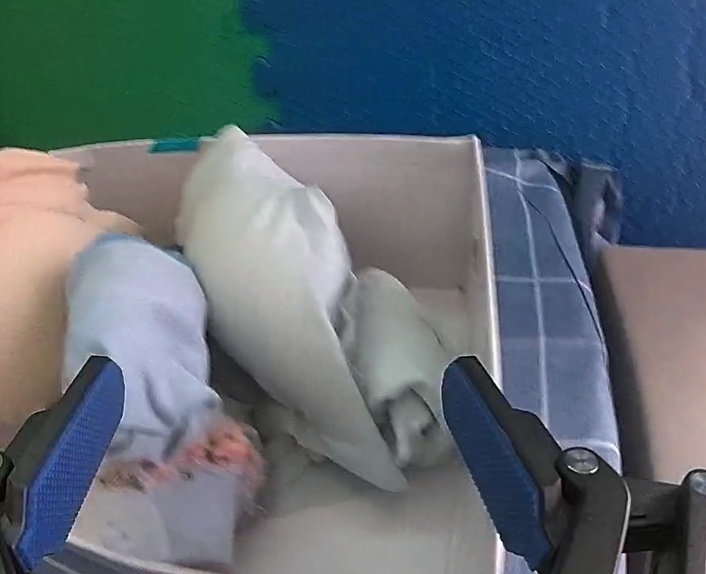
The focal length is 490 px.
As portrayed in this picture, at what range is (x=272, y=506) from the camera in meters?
0.221

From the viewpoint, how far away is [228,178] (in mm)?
227

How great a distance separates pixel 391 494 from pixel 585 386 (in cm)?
13.0

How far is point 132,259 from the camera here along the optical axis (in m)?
0.174

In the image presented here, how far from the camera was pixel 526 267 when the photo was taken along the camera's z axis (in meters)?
0.336

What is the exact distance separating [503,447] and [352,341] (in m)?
0.121

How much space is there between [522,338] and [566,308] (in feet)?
0.143

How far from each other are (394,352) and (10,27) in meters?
0.636

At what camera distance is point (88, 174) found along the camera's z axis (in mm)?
302

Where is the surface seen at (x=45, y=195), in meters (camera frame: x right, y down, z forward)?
(-0.168, -0.047, 0.224)

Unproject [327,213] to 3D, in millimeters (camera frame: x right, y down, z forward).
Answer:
(-10, -30, 200)

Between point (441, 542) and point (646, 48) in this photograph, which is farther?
point (646, 48)

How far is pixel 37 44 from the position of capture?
46.9 centimetres

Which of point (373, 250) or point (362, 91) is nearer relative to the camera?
point (373, 250)

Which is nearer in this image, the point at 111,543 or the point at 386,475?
the point at 111,543

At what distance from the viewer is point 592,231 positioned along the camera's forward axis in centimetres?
41.9

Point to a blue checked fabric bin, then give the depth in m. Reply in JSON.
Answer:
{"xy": [545, 264], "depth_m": 0.336}

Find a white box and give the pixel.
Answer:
(482,295)

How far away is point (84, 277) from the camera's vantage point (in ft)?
0.543
